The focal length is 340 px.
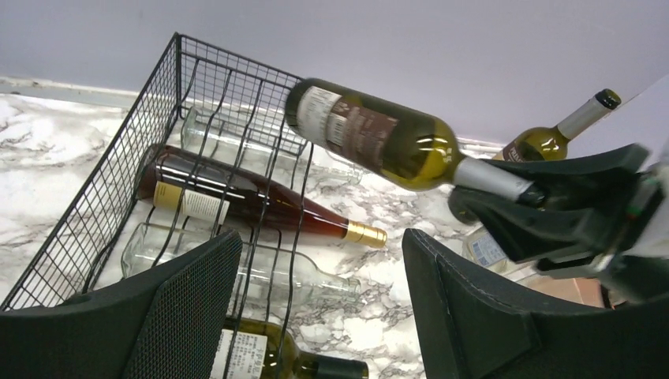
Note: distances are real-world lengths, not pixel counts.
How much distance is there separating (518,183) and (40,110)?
57.1cm

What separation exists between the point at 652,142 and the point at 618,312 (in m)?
0.963

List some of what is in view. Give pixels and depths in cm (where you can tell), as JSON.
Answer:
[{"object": "gold cap", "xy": [366, 234], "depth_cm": 47.6}, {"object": "green wine bottle", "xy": [371, 138], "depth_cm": 27.8}, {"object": "black wire wine rack", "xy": [118, 181]}]

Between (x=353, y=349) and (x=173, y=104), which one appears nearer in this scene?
(x=353, y=349)

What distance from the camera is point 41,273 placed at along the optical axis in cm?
34.1

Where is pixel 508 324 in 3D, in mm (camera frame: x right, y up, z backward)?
(32, -25, -64)

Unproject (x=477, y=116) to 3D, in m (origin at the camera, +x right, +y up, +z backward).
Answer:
(0.295, 0.163, -0.717)

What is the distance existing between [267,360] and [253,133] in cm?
34.6

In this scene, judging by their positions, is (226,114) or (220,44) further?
(226,114)

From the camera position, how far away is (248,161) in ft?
1.701

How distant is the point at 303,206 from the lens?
44.2cm

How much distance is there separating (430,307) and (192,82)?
0.493m

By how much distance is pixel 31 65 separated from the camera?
45.1 cm

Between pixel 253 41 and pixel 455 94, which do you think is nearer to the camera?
pixel 253 41

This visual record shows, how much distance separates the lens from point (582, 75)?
2.168ft

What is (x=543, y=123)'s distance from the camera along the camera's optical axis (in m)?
0.783

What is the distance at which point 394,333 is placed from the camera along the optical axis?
0.465 m

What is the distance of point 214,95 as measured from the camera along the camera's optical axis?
1.754ft
